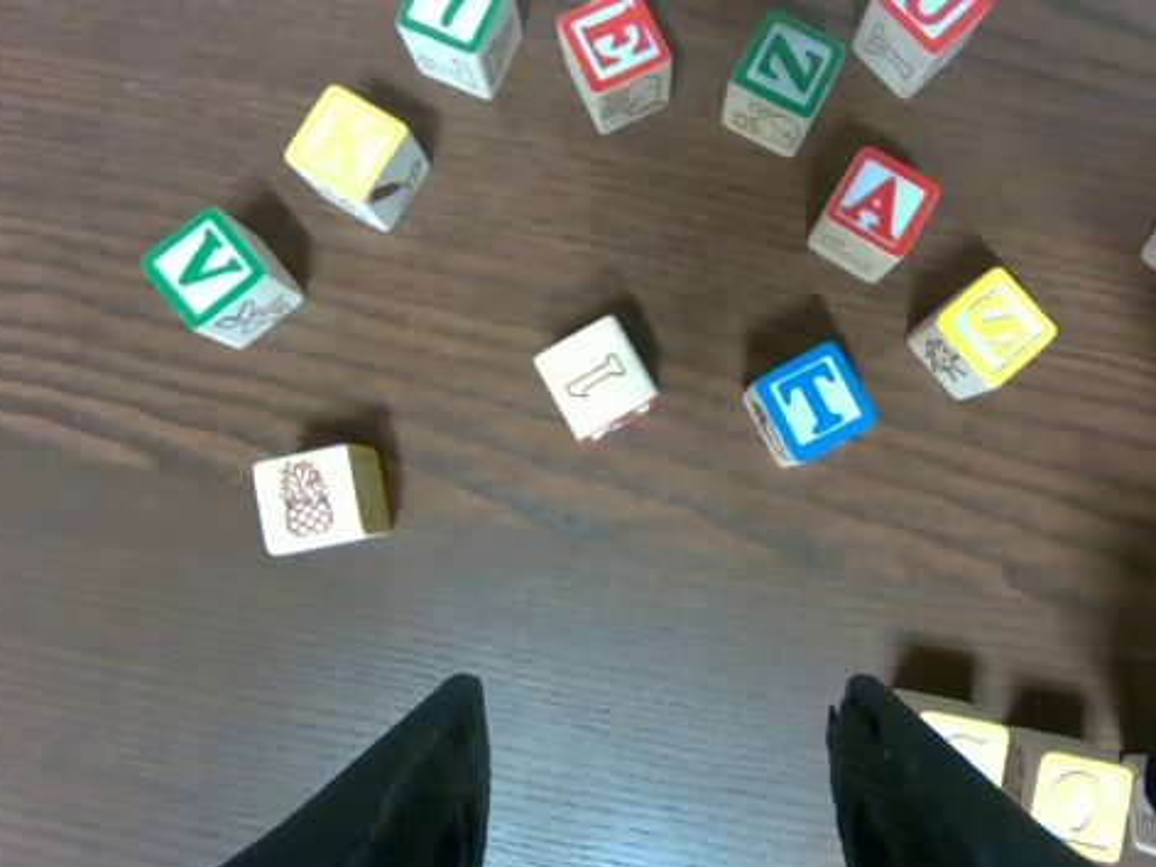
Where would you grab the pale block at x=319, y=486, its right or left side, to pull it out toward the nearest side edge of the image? Left
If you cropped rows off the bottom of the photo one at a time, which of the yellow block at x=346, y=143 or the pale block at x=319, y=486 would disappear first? The pale block
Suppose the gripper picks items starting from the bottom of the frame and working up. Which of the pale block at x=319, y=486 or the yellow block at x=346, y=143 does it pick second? The yellow block
